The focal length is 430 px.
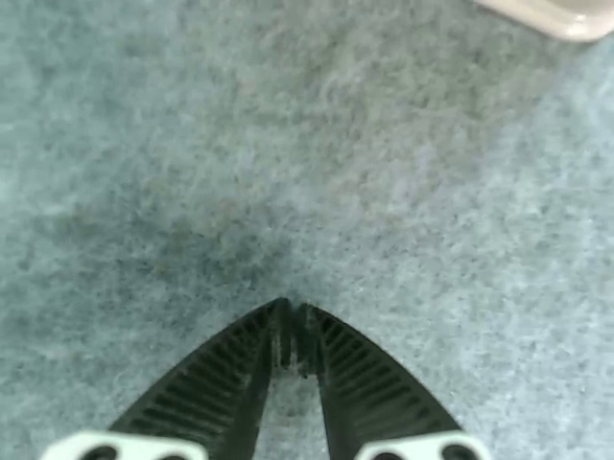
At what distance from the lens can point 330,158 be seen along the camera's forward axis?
0.149 meters

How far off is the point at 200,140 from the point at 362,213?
0.060 m

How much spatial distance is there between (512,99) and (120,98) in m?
0.133

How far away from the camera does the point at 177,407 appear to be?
0.289 ft

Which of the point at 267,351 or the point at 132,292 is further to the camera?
the point at 132,292

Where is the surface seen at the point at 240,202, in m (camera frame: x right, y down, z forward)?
(-0.021, -0.008, 0.149)

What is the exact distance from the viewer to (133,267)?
149 millimetres

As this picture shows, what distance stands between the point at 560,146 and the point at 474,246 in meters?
0.045

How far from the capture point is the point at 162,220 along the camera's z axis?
14.9cm

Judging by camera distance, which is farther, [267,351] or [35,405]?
[35,405]

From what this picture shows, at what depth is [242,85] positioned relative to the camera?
0.149 meters

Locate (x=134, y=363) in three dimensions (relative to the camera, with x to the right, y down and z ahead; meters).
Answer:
(-0.057, 0.047, 0.149)

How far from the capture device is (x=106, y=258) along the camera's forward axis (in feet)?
0.490

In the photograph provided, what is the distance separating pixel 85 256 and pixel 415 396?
11.6cm

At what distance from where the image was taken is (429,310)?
14.8cm

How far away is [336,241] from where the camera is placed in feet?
0.489

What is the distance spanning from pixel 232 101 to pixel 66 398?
11.6cm

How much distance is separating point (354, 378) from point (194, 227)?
0.079 meters

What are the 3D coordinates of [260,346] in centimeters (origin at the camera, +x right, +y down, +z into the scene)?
(-1.0, 2.9, 10.6)

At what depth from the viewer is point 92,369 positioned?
0.491 ft
